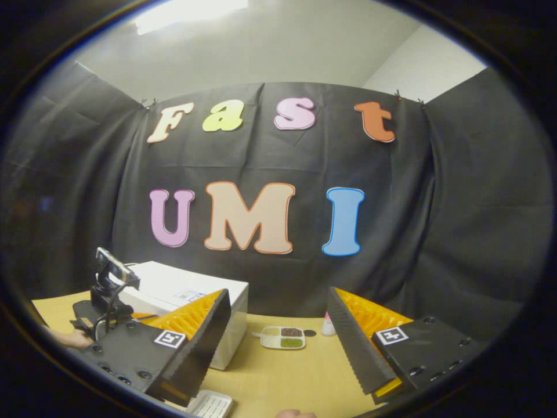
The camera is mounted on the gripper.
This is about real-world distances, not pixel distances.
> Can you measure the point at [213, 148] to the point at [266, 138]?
24.7 cm
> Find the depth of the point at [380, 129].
67.4 cm
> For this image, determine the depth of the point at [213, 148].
76.8 cm
